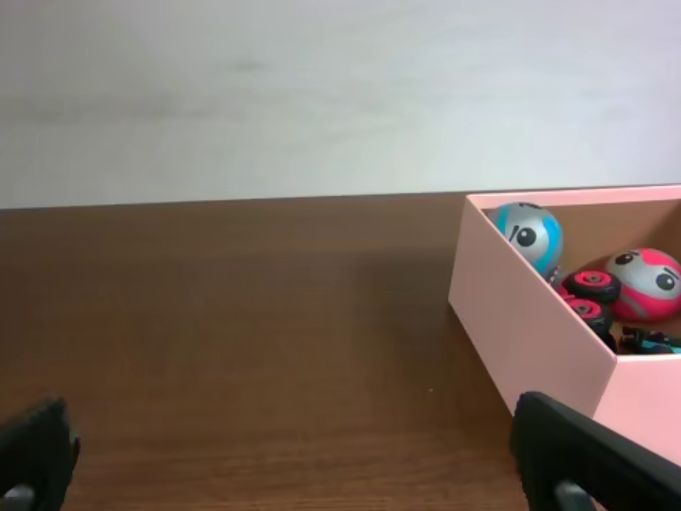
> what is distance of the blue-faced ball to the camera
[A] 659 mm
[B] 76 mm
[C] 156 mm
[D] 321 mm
[D] 321 mm
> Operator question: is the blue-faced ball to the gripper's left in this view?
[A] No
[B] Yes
[A] No
